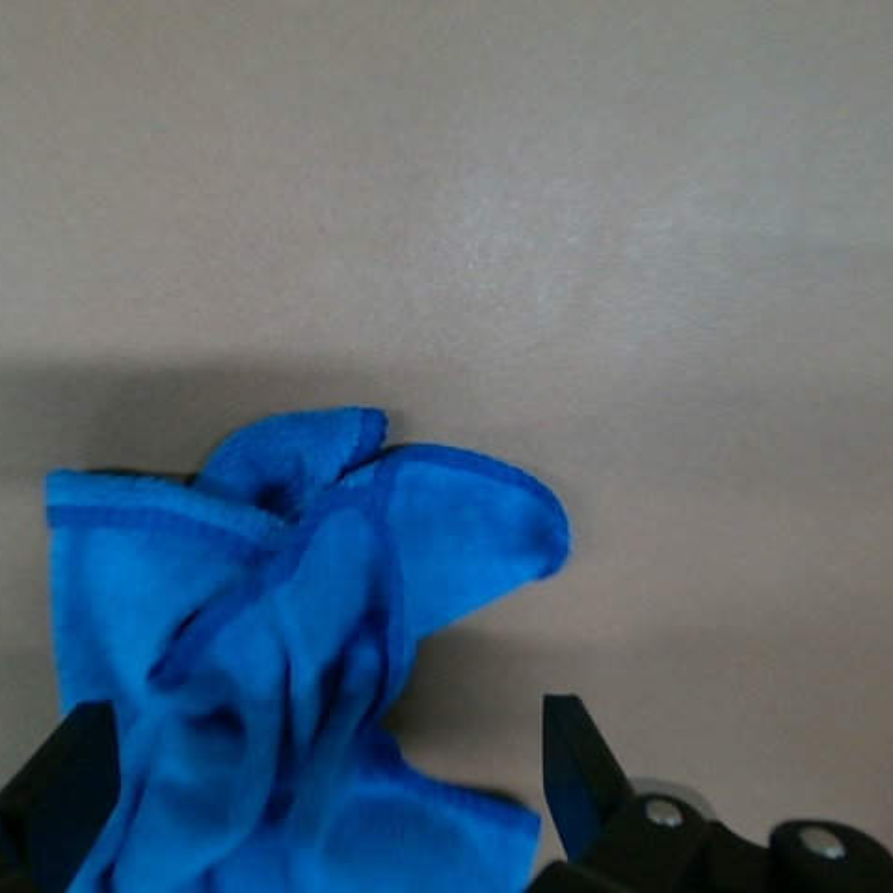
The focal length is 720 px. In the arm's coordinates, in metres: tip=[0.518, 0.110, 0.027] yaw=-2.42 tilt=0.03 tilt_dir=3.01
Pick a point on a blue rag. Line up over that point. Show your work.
Blue rag: pixel (248, 609)
Where the gripper would land: (331, 705)
Gap right in the picture ≈ -0.019 m
Gap up in the picture ≈ 0.024 m
Picture right, in the arm's axes = (cos(yaw), sin(yaw)) = (cos(-2.42), sin(-2.42)) = (-0.751, -0.661)
Picture up, in the arm's axes = (-sin(yaw), cos(yaw)) = (0.661, -0.751)
Move = gap right * picture right + gap up * picture up = -0.019 * (-0.751, -0.661) + 0.024 * (0.661, -0.751) = (0.030, -0.005) m
New position = tip + move = (0.518, 0.110) + (0.030, -0.005) = (0.548, 0.105) m
Length of the move = sqrt(0.030^2 + (-0.005)^2) = 0.030 m
Lined up before the move (within 0.02 m)? 0.030 >= 0.02, so no
